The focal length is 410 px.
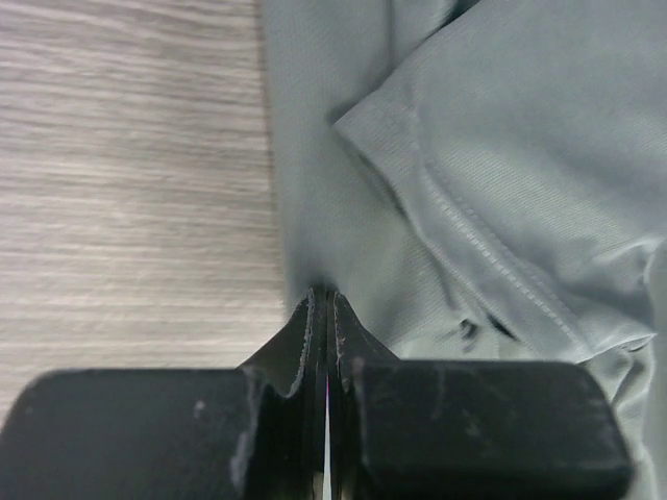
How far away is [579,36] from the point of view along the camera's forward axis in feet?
0.442

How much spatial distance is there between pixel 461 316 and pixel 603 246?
6.2cm

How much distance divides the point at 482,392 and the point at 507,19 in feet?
0.446

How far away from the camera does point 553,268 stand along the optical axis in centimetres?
15.7

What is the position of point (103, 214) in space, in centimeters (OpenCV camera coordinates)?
(-7.8, -1.3, 13.7)

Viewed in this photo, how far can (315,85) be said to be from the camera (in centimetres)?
13.1

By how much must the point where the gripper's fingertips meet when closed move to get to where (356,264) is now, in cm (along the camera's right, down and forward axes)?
(1.2, -1.4, 0.1)

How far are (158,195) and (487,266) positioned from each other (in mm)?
119

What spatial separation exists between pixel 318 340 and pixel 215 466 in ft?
0.227

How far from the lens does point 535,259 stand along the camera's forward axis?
0.156 metres

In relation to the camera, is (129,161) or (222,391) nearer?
(222,391)

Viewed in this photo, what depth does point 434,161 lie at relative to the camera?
14.0 centimetres

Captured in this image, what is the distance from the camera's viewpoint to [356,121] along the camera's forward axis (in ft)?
0.441

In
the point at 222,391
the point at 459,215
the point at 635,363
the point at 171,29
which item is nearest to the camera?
the point at 222,391

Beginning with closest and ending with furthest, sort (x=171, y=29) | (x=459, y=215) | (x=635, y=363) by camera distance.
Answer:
(x=171, y=29)
(x=459, y=215)
(x=635, y=363)

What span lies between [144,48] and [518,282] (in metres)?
0.149

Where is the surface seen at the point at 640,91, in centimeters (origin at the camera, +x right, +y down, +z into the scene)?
(10.8, -5.7, 14.3)

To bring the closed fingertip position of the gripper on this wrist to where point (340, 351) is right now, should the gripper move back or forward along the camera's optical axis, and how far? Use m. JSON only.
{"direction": "back", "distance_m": 0.060}

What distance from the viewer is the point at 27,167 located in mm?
129

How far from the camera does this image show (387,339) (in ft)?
0.517

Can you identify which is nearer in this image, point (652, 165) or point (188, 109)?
point (188, 109)

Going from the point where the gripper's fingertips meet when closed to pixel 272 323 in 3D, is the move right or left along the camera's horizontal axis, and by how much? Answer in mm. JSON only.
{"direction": "left", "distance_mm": 21}

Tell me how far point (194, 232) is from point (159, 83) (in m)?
0.049

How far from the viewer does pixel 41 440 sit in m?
0.030

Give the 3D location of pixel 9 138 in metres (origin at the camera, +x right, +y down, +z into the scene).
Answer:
(-0.100, -0.035, 0.125)

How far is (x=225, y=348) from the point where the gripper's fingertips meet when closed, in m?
0.047

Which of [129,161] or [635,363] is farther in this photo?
[635,363]
